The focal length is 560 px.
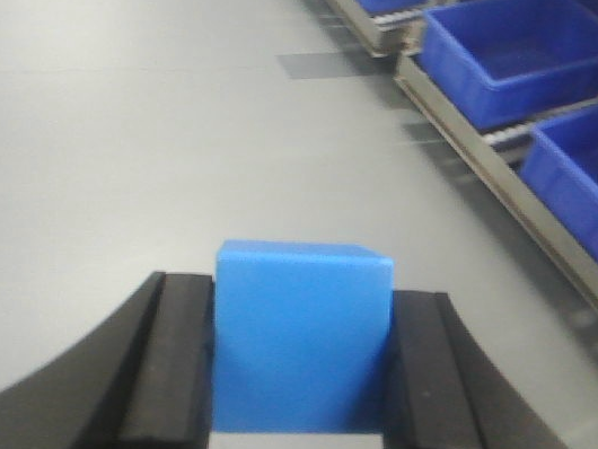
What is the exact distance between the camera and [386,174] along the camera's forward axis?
1.600 meters

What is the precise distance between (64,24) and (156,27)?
0.276 meters

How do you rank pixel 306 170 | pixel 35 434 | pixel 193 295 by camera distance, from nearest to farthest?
pixel 35 434 → pixel 193 295 → pixel 306 170

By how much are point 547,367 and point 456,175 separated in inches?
23.65

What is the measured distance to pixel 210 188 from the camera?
1420 mm

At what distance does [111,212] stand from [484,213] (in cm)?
100.6

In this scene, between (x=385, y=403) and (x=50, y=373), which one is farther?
(x=385, y=403)

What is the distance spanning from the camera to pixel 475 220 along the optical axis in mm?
1562

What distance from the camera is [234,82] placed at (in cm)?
170.6

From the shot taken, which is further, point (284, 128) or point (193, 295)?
point (284, 128)

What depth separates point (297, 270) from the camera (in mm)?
115

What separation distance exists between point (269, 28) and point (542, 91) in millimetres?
935

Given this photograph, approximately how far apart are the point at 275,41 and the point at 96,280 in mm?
1088

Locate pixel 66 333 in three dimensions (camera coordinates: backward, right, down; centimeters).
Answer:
(-111.4, -46.3, 21.6)

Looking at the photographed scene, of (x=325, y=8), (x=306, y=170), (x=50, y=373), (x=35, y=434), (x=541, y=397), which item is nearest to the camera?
(x=35, y=434)

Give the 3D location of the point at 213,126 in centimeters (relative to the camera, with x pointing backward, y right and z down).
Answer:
(-156.7, -24.2, -27.7)

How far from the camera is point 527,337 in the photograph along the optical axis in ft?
4.422

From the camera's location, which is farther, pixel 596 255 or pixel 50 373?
pixel 596 255

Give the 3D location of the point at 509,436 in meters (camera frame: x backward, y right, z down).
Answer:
(-0.086, 0.031, 0.032)

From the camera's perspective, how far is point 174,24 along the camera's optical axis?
5.994ft

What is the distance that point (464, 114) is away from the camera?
5.061 ft

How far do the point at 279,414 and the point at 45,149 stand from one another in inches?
53.99

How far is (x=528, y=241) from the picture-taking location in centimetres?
155.9
